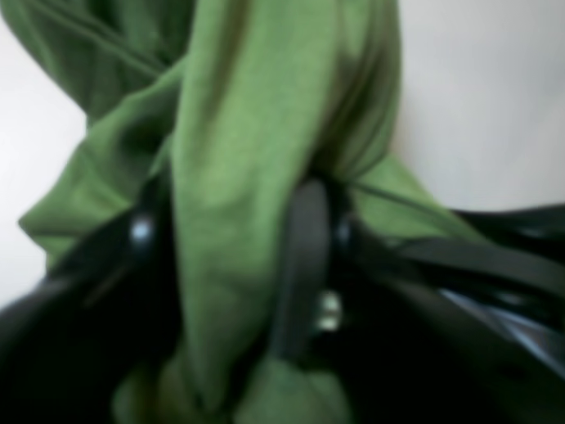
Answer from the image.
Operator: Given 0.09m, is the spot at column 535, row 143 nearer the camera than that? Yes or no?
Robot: No
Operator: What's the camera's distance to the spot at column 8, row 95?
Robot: 0.184m
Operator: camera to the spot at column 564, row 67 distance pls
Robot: 0.239m
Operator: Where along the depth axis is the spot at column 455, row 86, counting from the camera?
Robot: 0.226m
